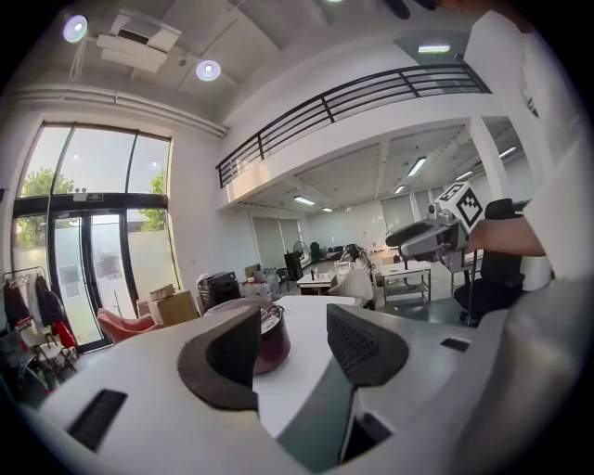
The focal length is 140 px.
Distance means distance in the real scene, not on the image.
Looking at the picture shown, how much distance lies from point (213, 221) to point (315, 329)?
3518 mm

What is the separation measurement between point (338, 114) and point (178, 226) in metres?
3.79

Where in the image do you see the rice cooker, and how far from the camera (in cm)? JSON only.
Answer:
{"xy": [268, 331], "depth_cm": 36.6}

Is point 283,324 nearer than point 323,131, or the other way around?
point 283,324

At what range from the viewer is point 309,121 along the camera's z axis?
86.09 inches

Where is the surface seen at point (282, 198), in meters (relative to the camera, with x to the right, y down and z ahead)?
(-0.335, -1.303, 4.439)

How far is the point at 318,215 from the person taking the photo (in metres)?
6.11

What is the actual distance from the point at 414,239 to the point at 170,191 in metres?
3.76

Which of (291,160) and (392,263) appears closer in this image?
(291,160)

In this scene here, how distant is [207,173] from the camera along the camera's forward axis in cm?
323.9

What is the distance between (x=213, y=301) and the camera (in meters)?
2.08

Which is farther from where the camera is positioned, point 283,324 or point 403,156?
point 403,156

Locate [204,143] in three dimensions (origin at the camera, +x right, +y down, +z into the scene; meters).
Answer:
(-2.533, -2.732, 3.182)

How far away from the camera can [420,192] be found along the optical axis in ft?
14.89

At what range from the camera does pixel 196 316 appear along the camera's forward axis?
169.5 centimetres

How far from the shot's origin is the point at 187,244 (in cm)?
261.4

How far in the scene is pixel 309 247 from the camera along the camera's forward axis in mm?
6287

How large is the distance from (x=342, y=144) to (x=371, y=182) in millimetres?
2939
